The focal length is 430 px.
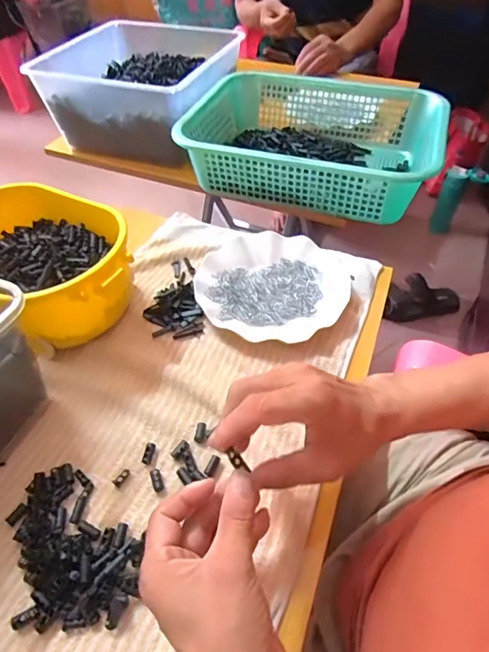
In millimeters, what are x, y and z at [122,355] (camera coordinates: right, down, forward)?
(-133, 32, 470)

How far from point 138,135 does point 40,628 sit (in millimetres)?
712

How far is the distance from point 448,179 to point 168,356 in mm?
1220

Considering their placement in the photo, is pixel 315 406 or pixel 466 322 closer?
pixel 315 406

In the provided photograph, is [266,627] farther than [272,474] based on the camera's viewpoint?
No

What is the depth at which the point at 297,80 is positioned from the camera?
2.510 ft

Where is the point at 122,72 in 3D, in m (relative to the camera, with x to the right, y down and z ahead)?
(-0.246, -0.510, 0.869)

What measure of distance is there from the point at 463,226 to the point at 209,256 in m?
1.250

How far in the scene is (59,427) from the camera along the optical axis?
420 mm

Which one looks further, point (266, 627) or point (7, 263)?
point (7, 263)

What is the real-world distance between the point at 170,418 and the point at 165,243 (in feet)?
0.925

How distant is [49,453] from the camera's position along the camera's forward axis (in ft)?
1.329

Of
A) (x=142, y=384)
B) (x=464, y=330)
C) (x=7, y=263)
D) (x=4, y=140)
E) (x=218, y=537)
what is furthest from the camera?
(x=4, y=140)

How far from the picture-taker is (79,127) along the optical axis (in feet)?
2.535

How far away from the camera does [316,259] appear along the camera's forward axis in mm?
558

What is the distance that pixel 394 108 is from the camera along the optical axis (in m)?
0.749

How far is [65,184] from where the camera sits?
207.9 centimetres

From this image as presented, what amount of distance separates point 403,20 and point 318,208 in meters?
0.883

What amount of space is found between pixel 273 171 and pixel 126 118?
0.950 ft

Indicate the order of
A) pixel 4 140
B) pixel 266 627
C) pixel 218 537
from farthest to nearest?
pixel 4 140, pixel 218 537, pixel 266 627

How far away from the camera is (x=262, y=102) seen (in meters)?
0.819

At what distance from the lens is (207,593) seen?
245 mm

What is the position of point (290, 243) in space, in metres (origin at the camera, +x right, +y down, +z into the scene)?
(0.061, -0.110, 0.575)
